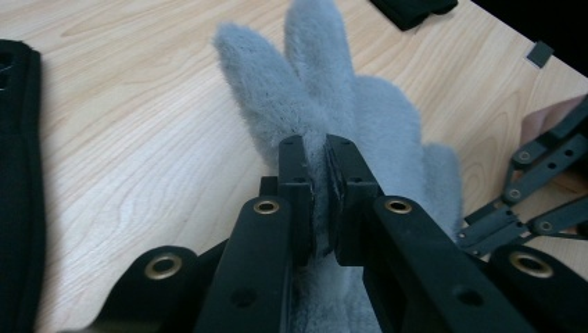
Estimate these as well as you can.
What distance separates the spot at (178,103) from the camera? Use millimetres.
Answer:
214 mm
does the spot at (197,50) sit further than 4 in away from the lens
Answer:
yes
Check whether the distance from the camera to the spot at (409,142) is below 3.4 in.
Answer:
no
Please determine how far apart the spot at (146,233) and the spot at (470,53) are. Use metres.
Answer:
0.350 m
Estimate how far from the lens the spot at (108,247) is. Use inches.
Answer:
6.5 in
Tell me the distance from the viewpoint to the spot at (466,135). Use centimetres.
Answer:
26.2 cm
